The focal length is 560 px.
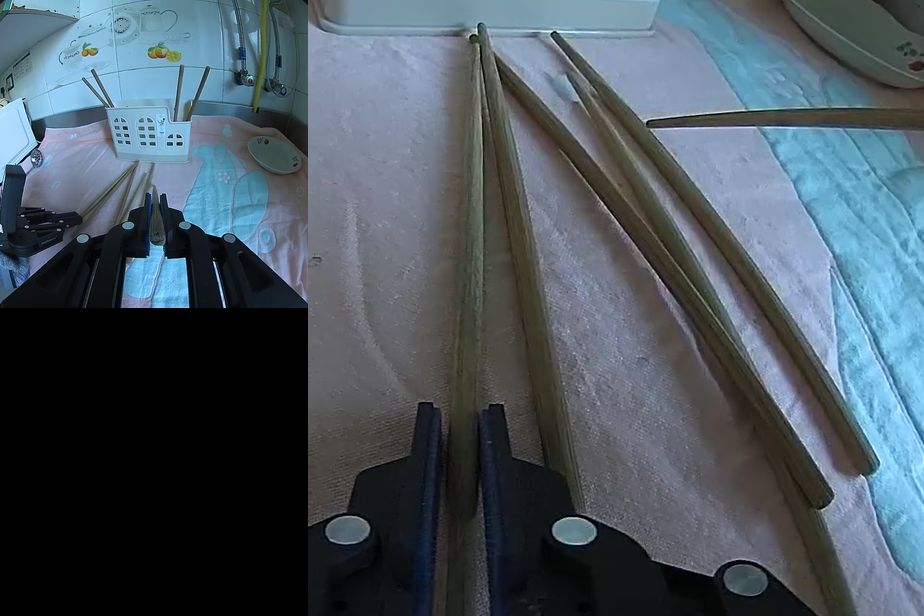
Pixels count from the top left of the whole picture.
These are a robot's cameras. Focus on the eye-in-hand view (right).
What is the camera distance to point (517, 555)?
7.8 centimetres

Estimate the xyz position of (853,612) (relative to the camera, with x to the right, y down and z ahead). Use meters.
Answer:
(0.075, 0.086, 0.135)

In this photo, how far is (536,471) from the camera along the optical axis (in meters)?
0.096

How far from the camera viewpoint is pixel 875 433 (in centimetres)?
18.1

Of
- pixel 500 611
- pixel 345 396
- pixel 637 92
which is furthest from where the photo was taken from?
pixel 637 92

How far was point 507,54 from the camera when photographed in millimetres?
233

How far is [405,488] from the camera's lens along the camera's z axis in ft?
0.290

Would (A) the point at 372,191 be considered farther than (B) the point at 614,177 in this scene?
No

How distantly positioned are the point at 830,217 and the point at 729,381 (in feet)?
0.407

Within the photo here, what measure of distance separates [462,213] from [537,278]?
0.033m

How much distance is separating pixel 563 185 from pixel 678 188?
0.158ft

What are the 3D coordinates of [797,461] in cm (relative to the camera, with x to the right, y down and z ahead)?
(5.5, 4.4, 15.4)

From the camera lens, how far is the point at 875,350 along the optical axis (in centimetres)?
20.8

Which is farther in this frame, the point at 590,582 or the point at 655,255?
the point at 655,255

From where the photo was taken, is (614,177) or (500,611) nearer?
(500,611)

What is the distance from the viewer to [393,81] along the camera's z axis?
0.639ft

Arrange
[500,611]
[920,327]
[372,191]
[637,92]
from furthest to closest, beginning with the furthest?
1. [637,92]
2. [920,327]
3. [372,191]
4. [500,611]

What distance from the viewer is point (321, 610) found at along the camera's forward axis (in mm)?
56

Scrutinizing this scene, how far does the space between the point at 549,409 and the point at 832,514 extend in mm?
94

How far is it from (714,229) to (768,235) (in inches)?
1.21

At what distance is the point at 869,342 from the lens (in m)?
0.208

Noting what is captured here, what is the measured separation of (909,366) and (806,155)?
124mm

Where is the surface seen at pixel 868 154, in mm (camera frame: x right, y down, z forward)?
(165, -91, 319)
